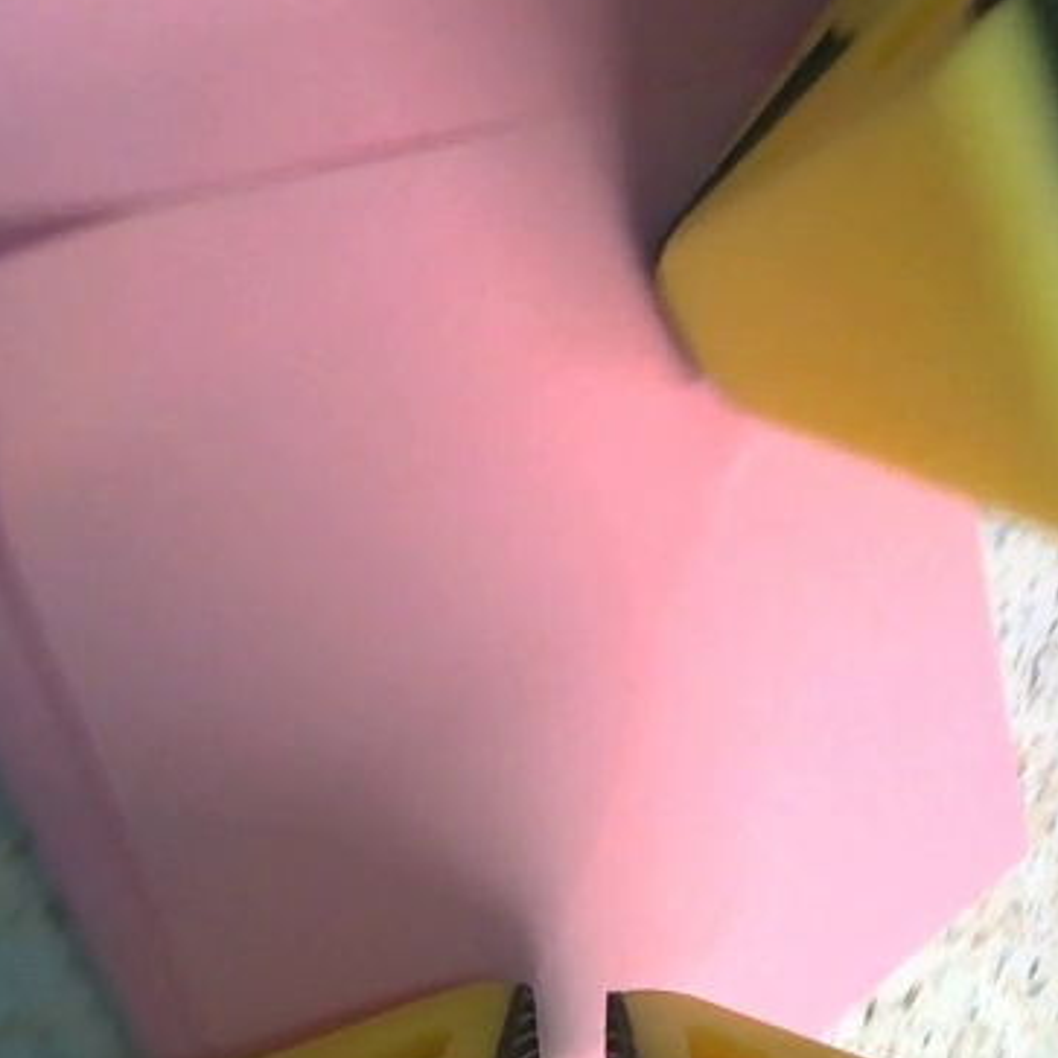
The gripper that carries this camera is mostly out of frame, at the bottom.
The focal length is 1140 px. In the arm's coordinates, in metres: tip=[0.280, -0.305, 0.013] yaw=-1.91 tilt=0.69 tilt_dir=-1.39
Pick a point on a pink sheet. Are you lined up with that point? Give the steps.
Pink sheet: at (351, 575)
Where the gripper would land if lowered vertically: (542, 1028)
Offset right in the image ~ -0.016 m
Offset up in the image ~ 0.040 m
Image right, in the arm's axes = (cos(yaw), sin(yaw)) = (cos(-1.91), sin(-1.91)) = (-0.333, -0.943)
Image up, in the arm's axes = (-sin(yaw), cos(yaw)) = (0.943, -0.333)
Move = offset right * image right + offset up * image up = -0.016 * (-0.333, -0.943) + 0.040 * (0.943, -0.333) = (0.043, 0.002) m
New position = tip + move = (0.280, -0.305) + (0.043, 0.002) = (0.323, -0.303) m
Length of the move = sqrt(0.043**2 + 0.002**2) = 0.043 m
Lined up (within 0.02 m)? 0.043 >= 0.02, so no
